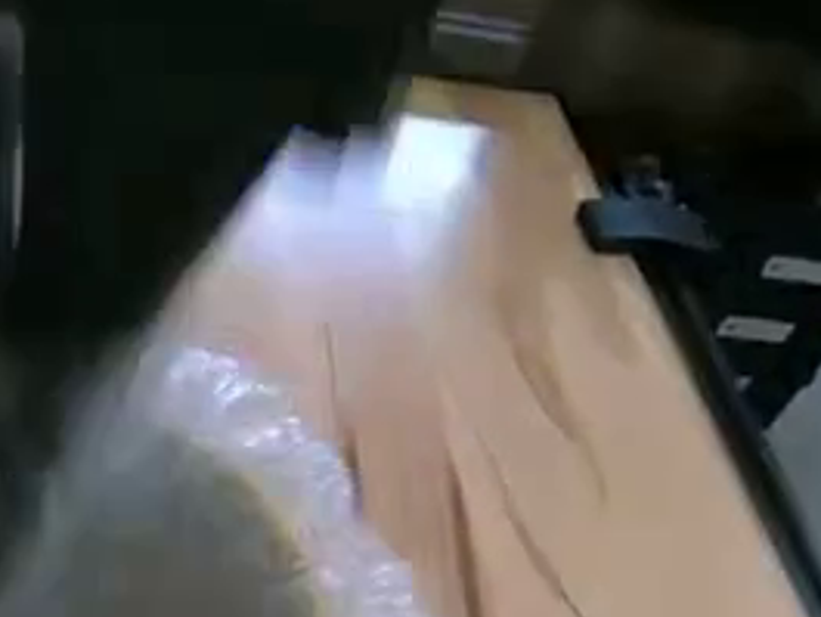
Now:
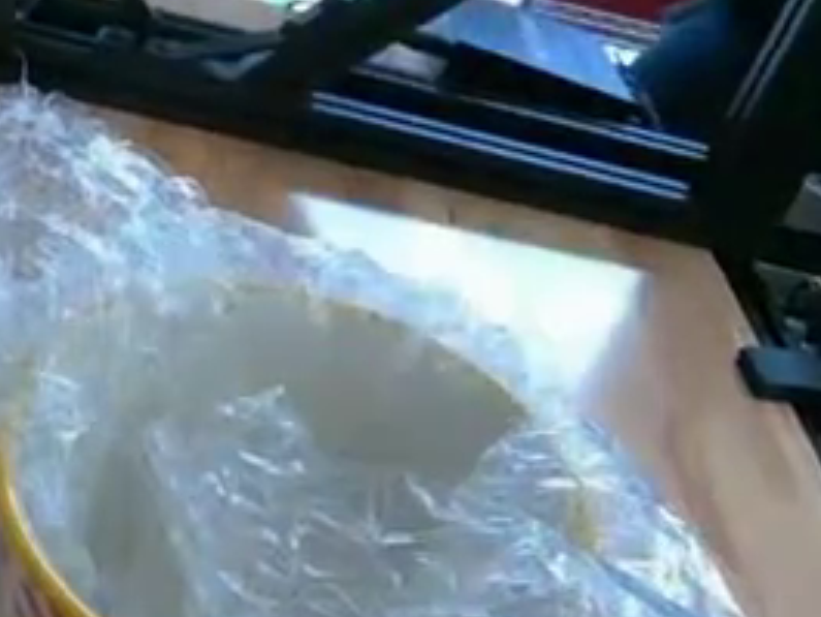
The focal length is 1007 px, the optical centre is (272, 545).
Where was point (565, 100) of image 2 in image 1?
out of view
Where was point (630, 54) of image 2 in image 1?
out of view
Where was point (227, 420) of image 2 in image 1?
out of view
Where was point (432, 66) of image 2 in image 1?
out of view
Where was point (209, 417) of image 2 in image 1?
out of view
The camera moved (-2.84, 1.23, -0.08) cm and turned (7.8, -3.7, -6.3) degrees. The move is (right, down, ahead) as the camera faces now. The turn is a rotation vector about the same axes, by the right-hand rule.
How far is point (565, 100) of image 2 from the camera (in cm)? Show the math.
In image 1: out of view, so can't triangulate
Depth ≈ 45.9 cm
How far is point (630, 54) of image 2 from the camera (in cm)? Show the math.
In image 1: out of view, so can't triangulate
Depth ≈ 49.5 cm
